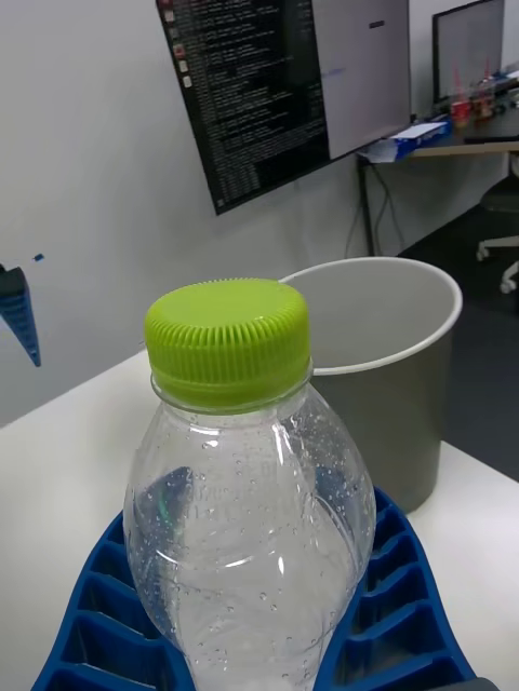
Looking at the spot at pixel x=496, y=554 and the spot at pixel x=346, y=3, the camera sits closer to the spot at pixel x=496, y=554.
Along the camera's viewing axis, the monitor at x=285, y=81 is 1.49 meters out.
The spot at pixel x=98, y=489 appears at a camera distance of 0.61 meters.
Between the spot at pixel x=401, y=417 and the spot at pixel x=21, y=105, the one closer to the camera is the spot at pixel x=401, y=417.
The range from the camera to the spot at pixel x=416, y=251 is 2.68 meters.
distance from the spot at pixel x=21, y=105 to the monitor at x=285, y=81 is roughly 0.88 meters
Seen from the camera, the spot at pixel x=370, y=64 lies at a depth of 1.69 meters.
